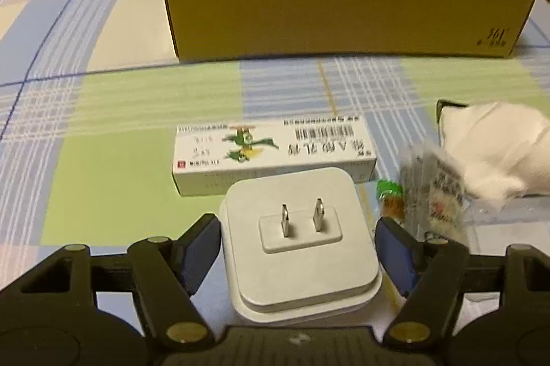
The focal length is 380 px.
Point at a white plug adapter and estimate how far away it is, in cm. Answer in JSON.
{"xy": [301, 241], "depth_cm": 13.3}
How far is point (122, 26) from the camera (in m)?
0.36
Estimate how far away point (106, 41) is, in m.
0.34
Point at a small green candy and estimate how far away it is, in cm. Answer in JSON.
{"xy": [387, 197], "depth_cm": 22.3}
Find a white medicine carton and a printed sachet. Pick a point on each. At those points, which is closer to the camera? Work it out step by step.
White medicine carton: pixel (275, 151), depth ≈ 23.0 cm
Printed sachet: pixel (437, 194), depth ≈ 20.4 cm
Depths: 20.4 < 23.0
Closer to the camera: printed sachet
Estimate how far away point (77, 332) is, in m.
0.05
